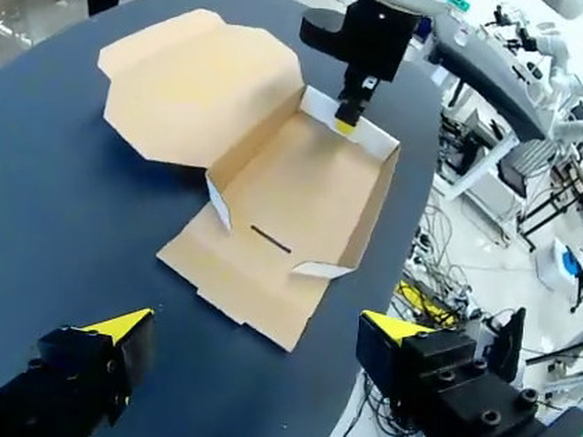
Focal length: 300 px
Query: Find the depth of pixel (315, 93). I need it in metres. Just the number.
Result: 0.349
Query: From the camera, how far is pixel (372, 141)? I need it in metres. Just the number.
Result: 0.358
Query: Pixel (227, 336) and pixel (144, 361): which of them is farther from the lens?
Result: pixel (227, 336)
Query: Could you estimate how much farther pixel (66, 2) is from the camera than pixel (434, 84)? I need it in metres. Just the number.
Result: 1.008
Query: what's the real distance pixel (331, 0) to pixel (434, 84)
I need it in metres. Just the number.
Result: 3.381
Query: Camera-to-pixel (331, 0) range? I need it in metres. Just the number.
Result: 2.969
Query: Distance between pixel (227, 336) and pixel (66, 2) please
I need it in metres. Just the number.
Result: 3.363
